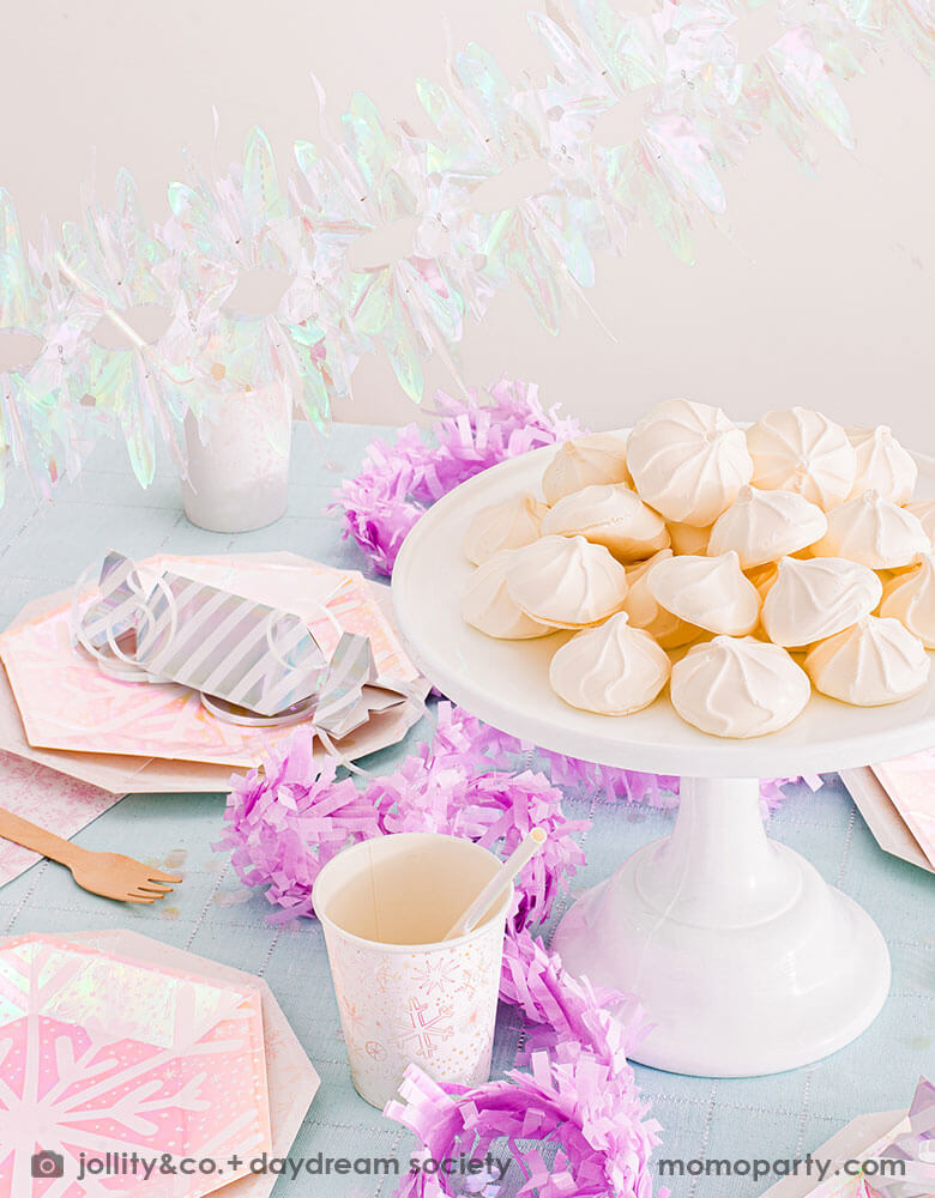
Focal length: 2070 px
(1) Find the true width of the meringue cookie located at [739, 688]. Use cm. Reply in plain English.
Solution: Something like 5.1 cm.
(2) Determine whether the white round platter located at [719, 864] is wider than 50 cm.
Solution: no
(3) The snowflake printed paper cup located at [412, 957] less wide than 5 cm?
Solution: no
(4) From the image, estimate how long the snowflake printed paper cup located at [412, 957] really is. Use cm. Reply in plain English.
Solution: That's around 9.7 cm.
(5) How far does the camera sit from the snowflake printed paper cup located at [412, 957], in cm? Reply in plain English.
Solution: Somewhere near 79.2 cm.
